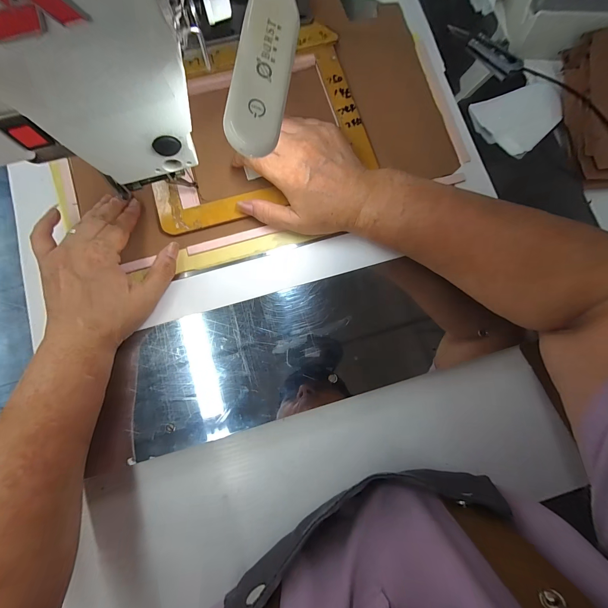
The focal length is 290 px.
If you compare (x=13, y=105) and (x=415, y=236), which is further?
(x=415, y=236)

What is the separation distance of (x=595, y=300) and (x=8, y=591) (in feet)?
1.40

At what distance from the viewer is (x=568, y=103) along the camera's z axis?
33.4 centimetres

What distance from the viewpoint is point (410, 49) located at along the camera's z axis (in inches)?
13.79

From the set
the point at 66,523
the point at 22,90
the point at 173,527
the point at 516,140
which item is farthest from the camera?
the point at 516,140

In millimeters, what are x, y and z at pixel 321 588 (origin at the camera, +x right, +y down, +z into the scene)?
(11, 184, 188)

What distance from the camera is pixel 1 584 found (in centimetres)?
18.3

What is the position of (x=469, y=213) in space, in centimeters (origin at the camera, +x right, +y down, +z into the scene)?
(13.2, -7.2, 23.2)

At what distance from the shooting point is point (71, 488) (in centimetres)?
22.9

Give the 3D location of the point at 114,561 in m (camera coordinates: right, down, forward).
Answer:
(-0.180, 0.244, 0.275)

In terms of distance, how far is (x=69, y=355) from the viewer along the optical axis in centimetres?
23.9

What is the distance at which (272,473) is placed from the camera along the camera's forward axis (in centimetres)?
28.6

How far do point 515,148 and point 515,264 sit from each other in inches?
7.87

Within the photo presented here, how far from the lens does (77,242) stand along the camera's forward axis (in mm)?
248

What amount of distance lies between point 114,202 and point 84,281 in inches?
3.87

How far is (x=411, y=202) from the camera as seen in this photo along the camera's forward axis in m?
0.25

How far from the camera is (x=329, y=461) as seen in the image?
0.29 meters

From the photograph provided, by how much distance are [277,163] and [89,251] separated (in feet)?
0.58

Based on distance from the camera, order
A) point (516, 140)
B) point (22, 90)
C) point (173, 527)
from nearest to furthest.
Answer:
point (22, 90)
point (173, 527)
point (516, 140)

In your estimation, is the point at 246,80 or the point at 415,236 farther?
the point at 415,236

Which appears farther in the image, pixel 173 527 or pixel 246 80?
pixel 173 527

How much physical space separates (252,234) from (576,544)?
32.7 cm

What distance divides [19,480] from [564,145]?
1.950ft
